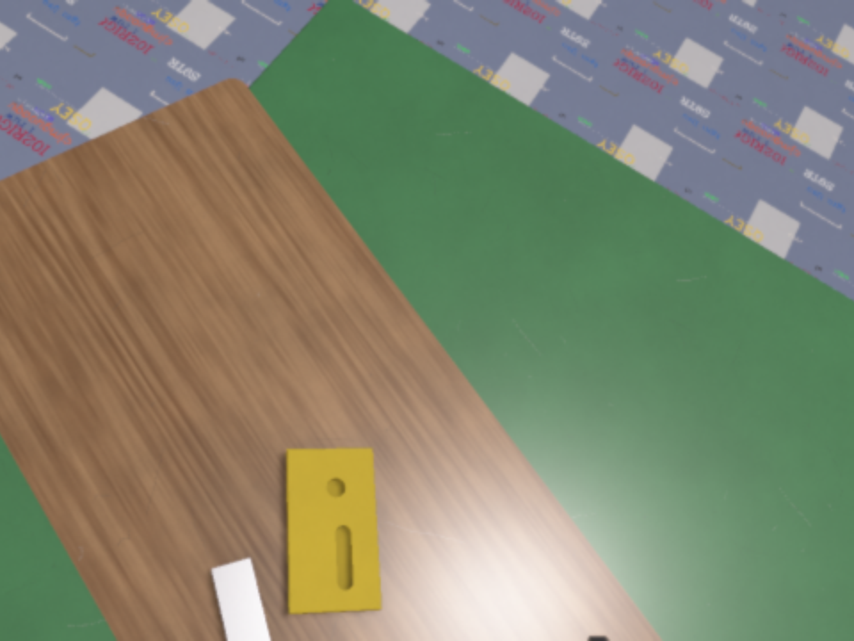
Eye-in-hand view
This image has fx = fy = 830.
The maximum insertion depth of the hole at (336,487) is 0.5 centimeters.
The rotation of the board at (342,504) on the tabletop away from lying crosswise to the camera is 85°.
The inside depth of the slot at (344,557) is 0.5 centimeters.
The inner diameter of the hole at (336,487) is 1.0 centimeters.
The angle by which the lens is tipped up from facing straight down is 26°.
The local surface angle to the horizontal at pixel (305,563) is 0°.
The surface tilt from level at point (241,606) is 0°.
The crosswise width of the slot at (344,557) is 0.8 centimeters.
